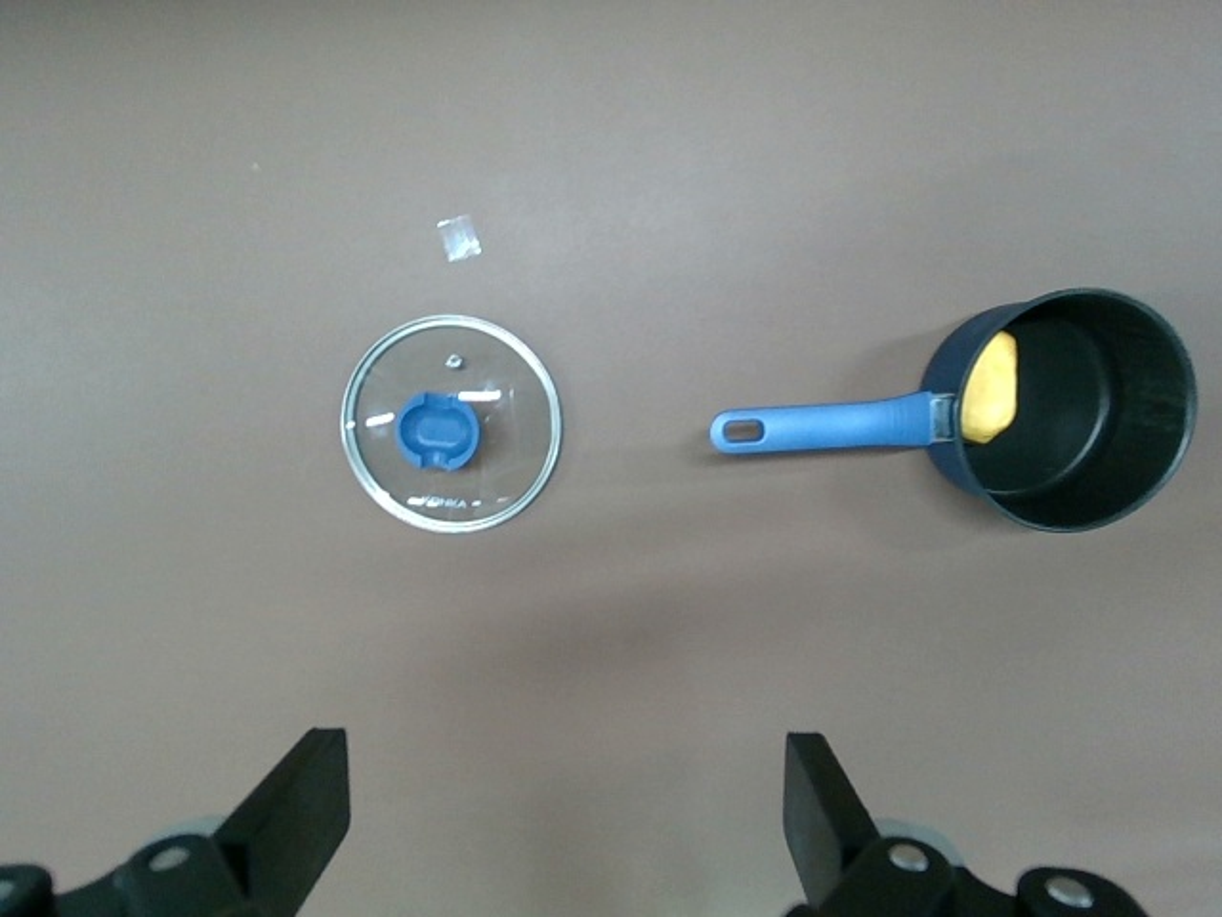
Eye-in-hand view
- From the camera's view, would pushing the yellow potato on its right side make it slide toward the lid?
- Yes
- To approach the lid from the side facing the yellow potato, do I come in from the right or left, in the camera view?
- Right
